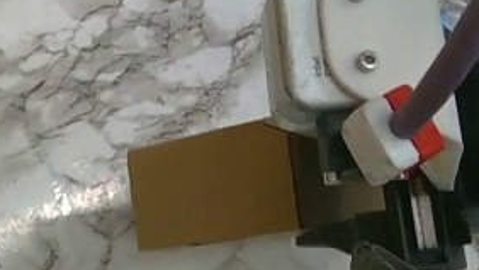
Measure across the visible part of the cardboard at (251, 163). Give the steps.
True size ≈ 5.0 cm
Opposite edges: (246, 124), (262, 235)
Apparent size = √((262 − 246)² + (235 − 124)²) = 112 px
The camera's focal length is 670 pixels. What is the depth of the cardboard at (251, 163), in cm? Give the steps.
Distance from the camera = focal length × true size / apparent size = 670 × 5.0 / 112 = 29.9 cm
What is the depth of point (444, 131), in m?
0.180
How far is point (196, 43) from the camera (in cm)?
47.9
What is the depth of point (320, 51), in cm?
17.3
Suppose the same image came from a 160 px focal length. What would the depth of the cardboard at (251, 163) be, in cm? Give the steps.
Distance from the camera = focal length × true size / apparent size = 160 × 5.0 / 112 = 7.1 cm
